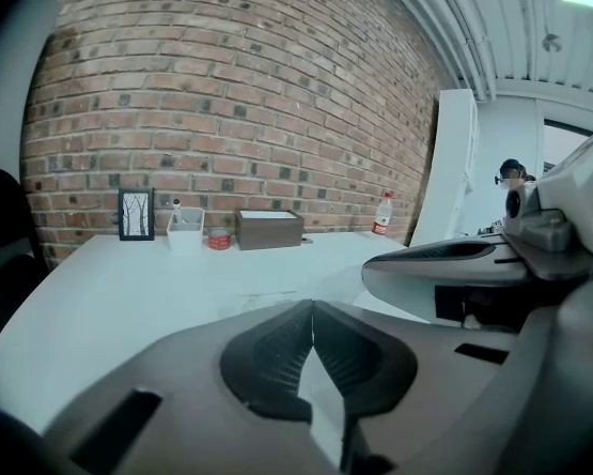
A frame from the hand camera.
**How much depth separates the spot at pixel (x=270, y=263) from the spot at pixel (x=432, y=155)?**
529mm

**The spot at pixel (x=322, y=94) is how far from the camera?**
458mm

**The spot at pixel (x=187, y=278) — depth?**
303mm

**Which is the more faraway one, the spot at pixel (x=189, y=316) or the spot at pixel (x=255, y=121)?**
The spot at pixel (x=255, y=121)

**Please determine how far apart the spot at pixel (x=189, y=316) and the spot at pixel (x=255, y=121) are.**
522mm

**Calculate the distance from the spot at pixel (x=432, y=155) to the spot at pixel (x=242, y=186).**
1431mm

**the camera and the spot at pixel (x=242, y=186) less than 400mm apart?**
No

